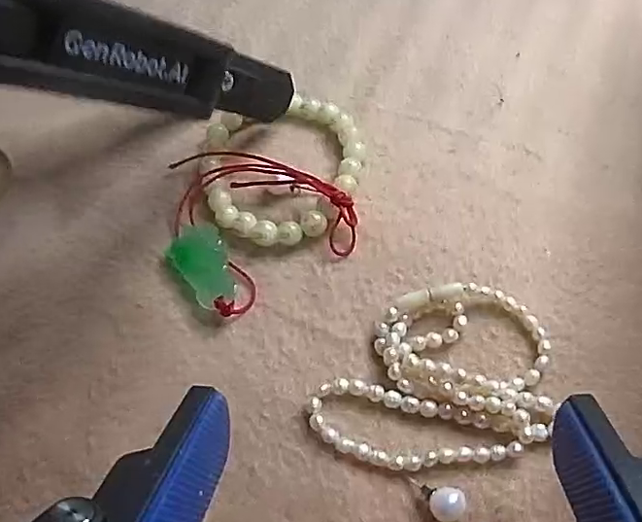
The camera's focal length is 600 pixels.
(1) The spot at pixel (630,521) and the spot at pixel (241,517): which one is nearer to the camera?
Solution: the spot at pixel (630,521)
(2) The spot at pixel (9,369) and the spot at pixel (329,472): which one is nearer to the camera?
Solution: the spot at pixel (329,472)
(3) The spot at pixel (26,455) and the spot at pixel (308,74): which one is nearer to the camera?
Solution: the spot at pixel (26,455)
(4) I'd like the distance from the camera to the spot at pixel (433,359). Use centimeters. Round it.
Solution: around 16cm
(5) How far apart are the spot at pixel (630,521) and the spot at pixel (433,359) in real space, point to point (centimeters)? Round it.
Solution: around 9cm
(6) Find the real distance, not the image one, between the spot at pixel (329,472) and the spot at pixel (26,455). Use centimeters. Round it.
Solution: around 9cm
